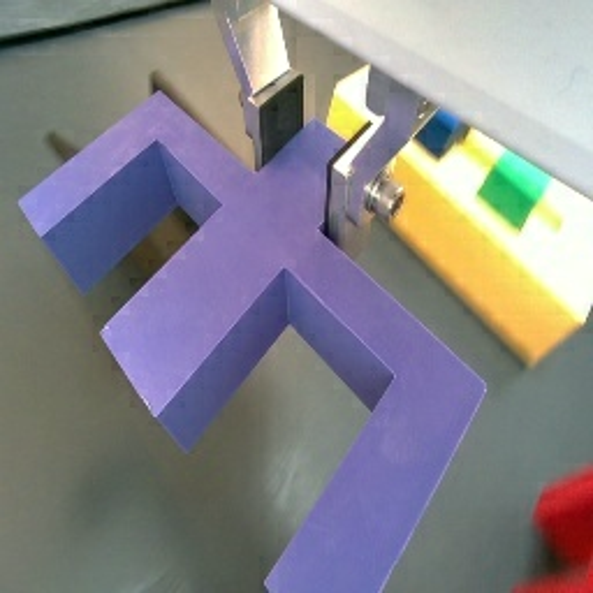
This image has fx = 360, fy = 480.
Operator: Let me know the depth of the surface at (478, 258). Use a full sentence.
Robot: The surface at (478, 258) appears at a camera distance of 28.2 centimetres.
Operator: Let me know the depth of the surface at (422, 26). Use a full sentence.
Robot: The surface at (422, 26) appears at a camera distance of 6.6 centimetres.
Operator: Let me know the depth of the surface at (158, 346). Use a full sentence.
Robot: The surface at (158, 346) appears at a camera distance of 10.8 centimetres.
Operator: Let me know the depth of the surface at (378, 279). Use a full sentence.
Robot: The surface at (378, 279) appears at a camera distance of 29.5 centimetres.
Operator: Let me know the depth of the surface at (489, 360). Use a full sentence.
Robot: The surface at (489, 360) appears at a camera distance of 28.2 centimetres.
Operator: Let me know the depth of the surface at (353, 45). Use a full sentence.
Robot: The surface at (353, 45) appears at a camera distance of 7.8 centimetres.
